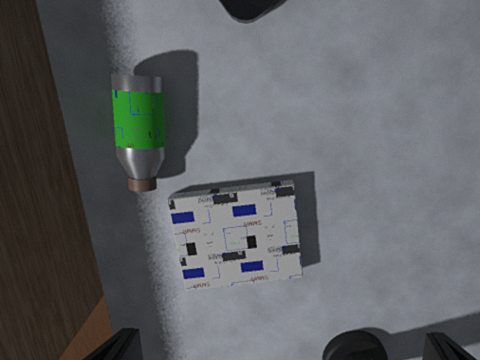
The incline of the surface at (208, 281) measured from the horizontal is 0 degrees.
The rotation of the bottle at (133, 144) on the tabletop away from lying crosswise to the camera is 88 degrees.
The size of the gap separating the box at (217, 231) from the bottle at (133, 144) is 0.017 meters.
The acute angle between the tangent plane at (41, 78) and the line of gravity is 0 degrees.
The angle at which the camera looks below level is 76 degrees.
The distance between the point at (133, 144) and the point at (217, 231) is 0.134 meters.
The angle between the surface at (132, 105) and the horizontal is 0 degrees.
